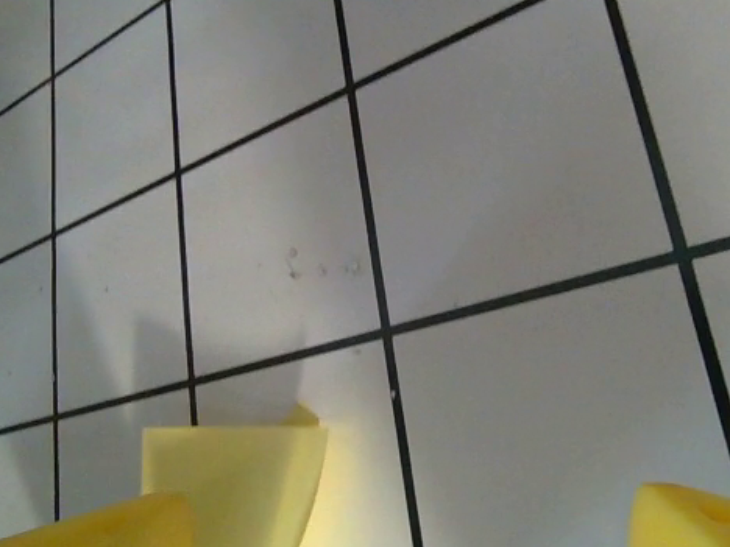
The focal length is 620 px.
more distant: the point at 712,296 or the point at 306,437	The point at 306,437
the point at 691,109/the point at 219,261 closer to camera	The point at 691,109
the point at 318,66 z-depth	26 centimetres
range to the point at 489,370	20 centimetres
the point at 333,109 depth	25 centimetres
